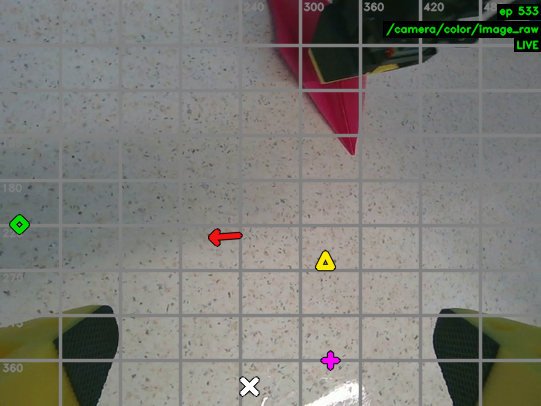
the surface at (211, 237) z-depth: 27.4 centimetres.
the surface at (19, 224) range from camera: 22.9 centimetres.
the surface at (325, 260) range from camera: 30.5 centimetres.
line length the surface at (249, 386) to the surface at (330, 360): 7.4 centimetres.
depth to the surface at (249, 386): 25.1 centimetres.
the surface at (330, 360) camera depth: 28.0 centimetres.
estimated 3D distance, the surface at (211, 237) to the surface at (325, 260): 10.8 centimetres.
